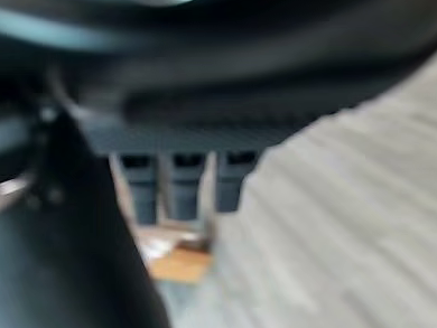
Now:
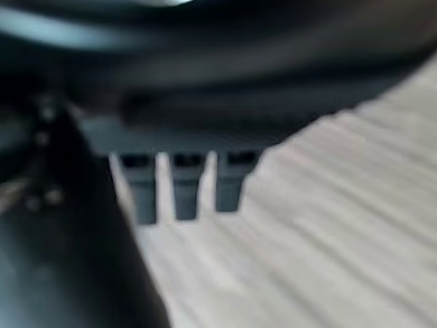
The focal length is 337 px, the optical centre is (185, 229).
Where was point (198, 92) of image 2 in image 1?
on the gripper
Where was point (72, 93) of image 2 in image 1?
on the gripper
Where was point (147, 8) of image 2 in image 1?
on the gripper
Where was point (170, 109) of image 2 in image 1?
on the gripper
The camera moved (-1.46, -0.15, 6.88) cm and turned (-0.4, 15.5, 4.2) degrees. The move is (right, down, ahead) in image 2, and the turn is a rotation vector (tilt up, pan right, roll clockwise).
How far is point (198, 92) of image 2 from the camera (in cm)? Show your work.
In image 1: it moves with the camera, so can't triangulate
Estimated depth ≈ 6.7 cm
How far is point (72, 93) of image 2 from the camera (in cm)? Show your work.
In image 1: it moves with the camera, so can't triangulate
Estimated depth ≈ 6.5 cm
